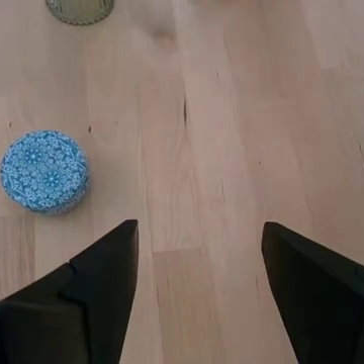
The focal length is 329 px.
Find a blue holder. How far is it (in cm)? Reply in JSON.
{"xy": [45, 169], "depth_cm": 24.0}
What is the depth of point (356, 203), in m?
0.30
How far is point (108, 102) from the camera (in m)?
0.30
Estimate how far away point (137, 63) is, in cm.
31.7
